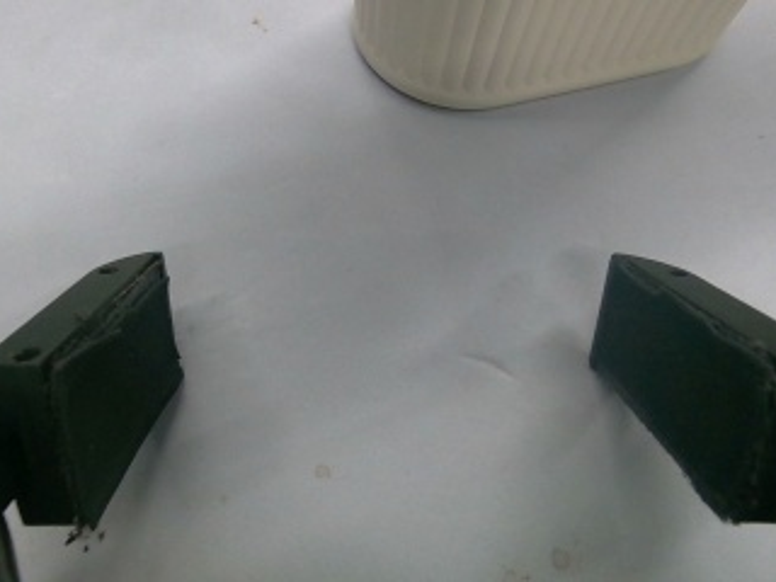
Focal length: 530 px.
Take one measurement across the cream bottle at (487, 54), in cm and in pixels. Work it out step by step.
Real size ~ 8.7 cm
Endpoints: (362, 54), (704, 54)
Apparent size = 704 - 362 = 342 px
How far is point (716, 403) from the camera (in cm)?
6.4
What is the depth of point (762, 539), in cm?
8.8
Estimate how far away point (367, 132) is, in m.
0.12
